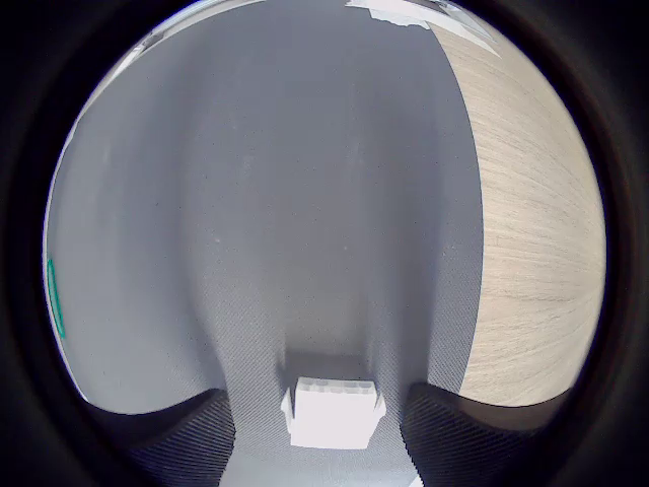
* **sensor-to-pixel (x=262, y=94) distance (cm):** 7.6
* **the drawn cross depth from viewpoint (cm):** drawn cross not found
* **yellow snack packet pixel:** not in view
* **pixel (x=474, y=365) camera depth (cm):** 7.7
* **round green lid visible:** no
